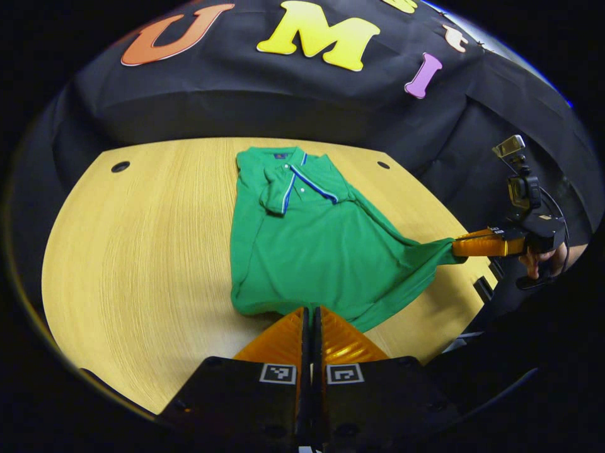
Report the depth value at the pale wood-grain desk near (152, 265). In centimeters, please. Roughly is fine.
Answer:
21 centimeters
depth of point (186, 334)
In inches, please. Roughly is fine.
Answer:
7 inches
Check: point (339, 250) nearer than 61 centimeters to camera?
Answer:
yes
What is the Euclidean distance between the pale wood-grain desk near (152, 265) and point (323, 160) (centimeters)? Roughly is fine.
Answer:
47 centimeters
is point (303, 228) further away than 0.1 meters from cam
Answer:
yes
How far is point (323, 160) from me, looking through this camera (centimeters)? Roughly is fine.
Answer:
50 centimeters
